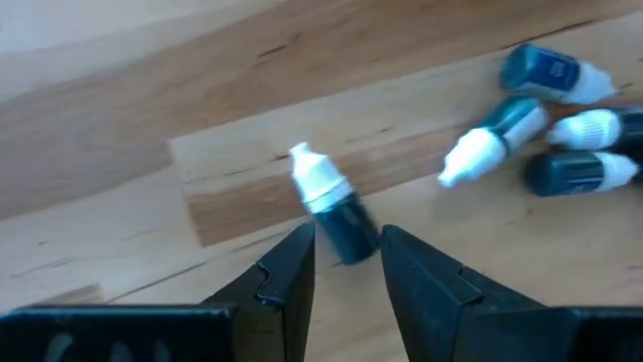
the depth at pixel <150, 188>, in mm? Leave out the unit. 123
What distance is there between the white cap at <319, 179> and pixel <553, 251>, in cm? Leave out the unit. 11.7
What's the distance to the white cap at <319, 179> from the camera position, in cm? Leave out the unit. 12.2
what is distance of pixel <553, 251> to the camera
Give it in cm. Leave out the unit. 15.1
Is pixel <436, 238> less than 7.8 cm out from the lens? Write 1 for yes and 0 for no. 0
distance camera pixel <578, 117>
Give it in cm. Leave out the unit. 13.8
